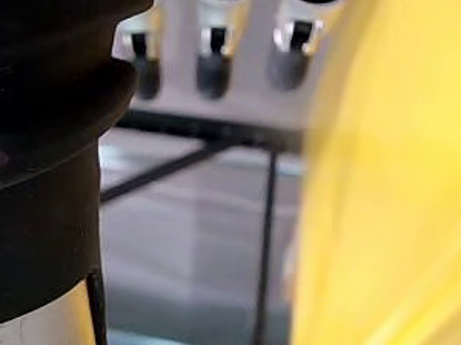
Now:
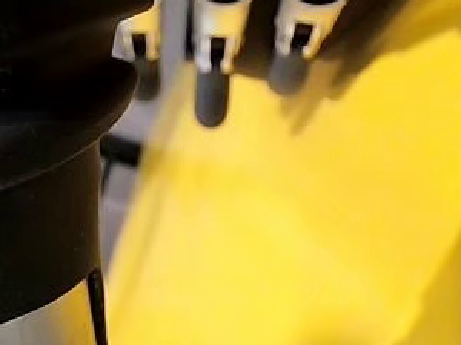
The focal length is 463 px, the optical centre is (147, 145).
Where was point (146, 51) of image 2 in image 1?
on the gripper
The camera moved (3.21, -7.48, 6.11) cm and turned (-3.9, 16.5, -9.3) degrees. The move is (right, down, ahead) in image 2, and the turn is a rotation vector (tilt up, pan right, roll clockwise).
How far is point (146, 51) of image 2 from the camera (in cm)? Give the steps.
Same point in image 1: it moves with the camera, so can't triangulate
Depth by eye ≈ 15.1 cm
